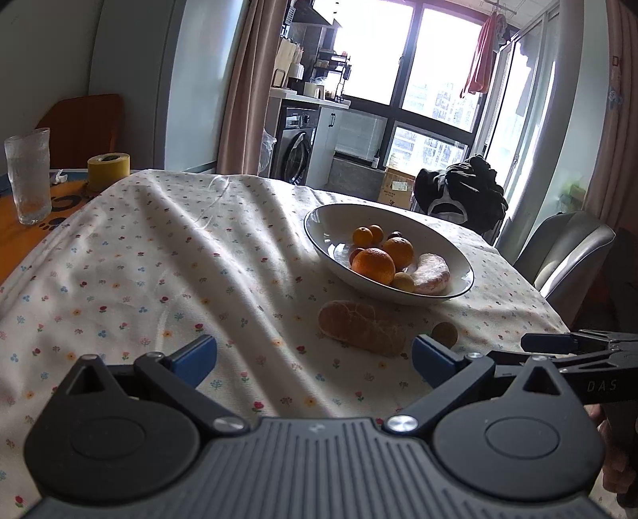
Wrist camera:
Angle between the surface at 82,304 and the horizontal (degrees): 0°
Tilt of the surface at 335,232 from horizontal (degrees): 36°
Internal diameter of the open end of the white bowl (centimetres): 19.7 cm
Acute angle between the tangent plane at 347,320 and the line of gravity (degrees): 53°
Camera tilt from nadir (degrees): 60°
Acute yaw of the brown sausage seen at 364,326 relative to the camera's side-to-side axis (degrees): 15°
